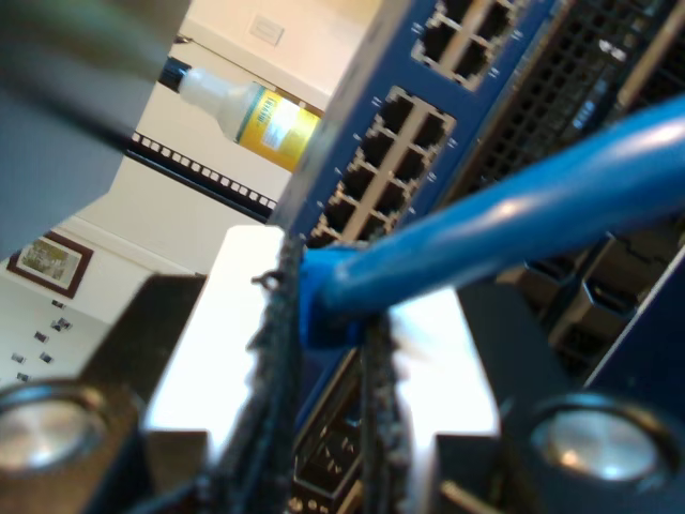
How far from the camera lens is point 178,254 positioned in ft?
10.726

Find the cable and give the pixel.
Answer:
(504, 229)

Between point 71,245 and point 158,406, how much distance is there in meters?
3.465

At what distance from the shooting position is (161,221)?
320.3cm

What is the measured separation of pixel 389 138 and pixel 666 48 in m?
0.103

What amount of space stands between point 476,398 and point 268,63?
329.9cm

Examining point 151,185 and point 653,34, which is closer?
point 653,34

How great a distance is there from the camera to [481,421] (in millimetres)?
67

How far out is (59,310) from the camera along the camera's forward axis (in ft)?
11.084

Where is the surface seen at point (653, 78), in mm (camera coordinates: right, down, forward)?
(107, -62, 232)

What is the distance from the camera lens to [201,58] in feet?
10.561

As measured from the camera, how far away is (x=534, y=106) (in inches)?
9.49

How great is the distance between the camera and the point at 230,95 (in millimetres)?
772

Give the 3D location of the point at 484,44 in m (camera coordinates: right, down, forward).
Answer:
(0.050, -0.078, 0.242)

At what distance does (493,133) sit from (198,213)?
3.051 m

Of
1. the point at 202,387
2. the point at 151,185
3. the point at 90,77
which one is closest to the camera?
the point at 202,387

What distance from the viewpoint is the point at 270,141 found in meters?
0.782

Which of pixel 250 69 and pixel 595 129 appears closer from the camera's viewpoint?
pixel 595 129
